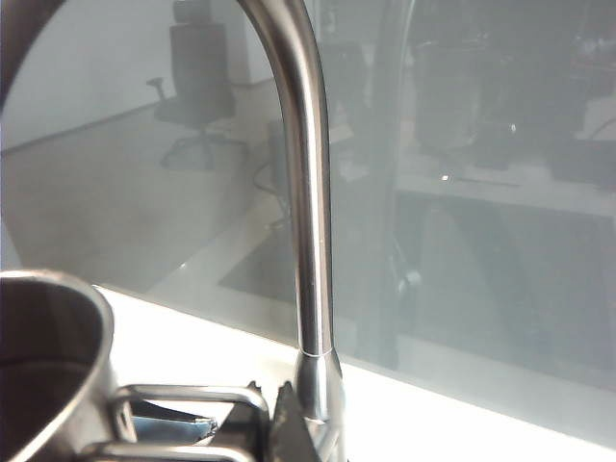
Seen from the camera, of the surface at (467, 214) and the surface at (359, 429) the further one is the surface at (359, 429).
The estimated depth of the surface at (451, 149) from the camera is 27.8 centimeters.
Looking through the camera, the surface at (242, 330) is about 45.1 centimeters away.
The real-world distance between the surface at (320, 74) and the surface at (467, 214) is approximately 14.0 centimeters.
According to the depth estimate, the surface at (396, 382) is 38.8 centimeters from the camera.
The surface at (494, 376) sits 34.4 centimeters from the camera.
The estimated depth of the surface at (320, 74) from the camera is 21.9 centimeters.
